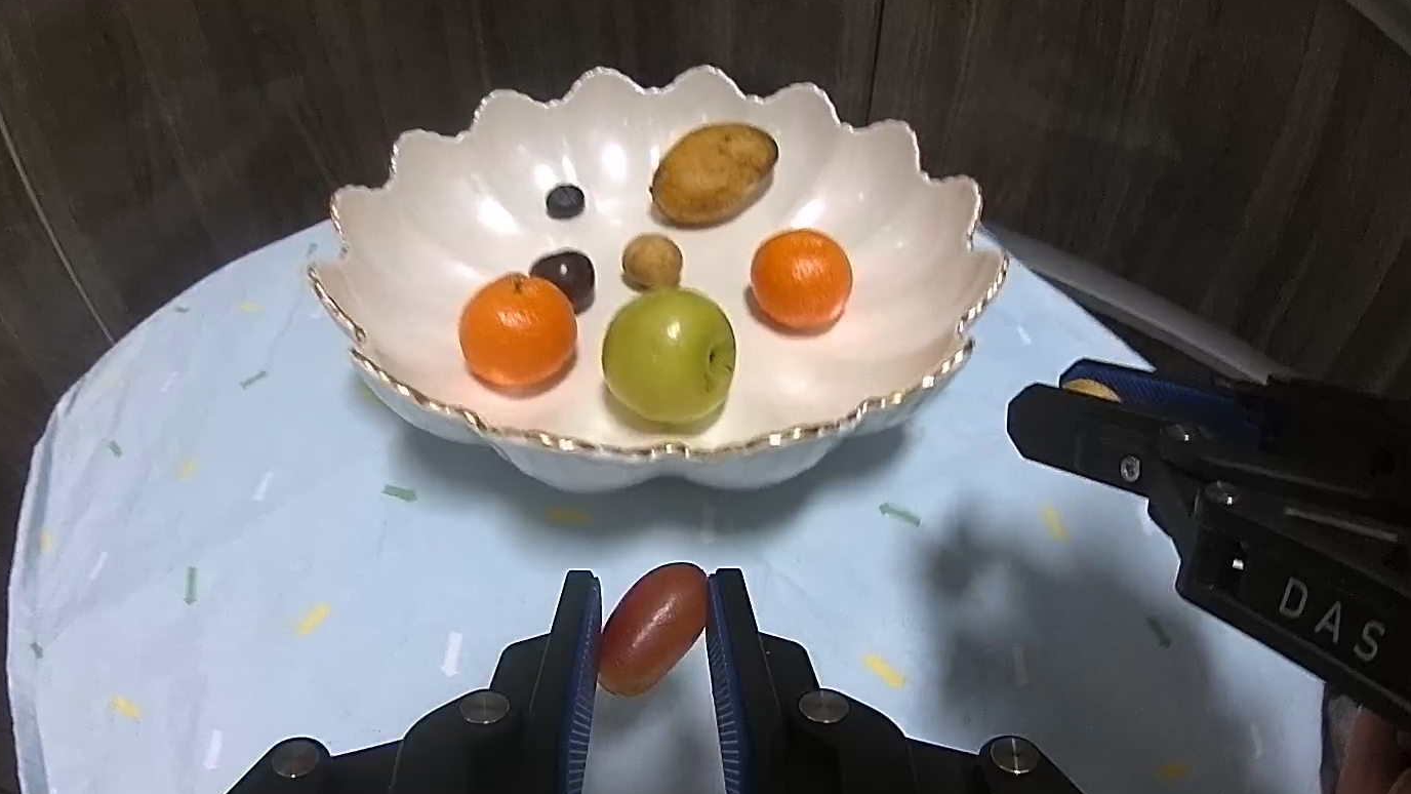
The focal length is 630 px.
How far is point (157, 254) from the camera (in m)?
0.338
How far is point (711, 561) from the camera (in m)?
0.208
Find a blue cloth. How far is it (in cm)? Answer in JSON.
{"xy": [248, 552], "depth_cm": 20.6}
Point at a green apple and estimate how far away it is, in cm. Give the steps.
Location: (668, 368)
Opposite edges: (651, 428), (684, 288)
Apparent size = sqrt((684 - 651)^2 + (428 - 288)^2) = 144 px
Actual size ≈ 5.0 cm
Depth = focal length * actual size / apparent size = 630 * 5.0 / 144 = 21.9 cm
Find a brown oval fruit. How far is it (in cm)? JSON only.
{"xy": [715, 176], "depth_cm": 30.4}
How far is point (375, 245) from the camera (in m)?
0.253
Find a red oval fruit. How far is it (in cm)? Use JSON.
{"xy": [650, 643], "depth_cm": 11.6}
